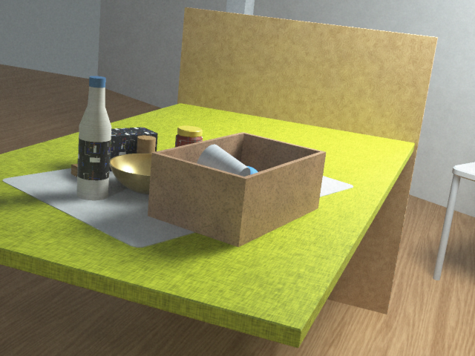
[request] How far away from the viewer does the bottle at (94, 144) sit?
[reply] Close to 1.23 meters.
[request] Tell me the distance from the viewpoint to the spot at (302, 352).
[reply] Looks like 1.97 meters.
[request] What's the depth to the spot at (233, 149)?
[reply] Maybe 1.39 meters.
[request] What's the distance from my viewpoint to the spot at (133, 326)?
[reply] About 2.02 meters.
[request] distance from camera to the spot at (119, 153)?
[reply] About 1.46 meters.
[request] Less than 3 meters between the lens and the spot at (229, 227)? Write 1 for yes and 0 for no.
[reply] 1
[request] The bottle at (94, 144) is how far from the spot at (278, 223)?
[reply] That's roughly 0.37 meters.
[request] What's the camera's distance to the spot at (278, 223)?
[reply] Around 1.21 meters.
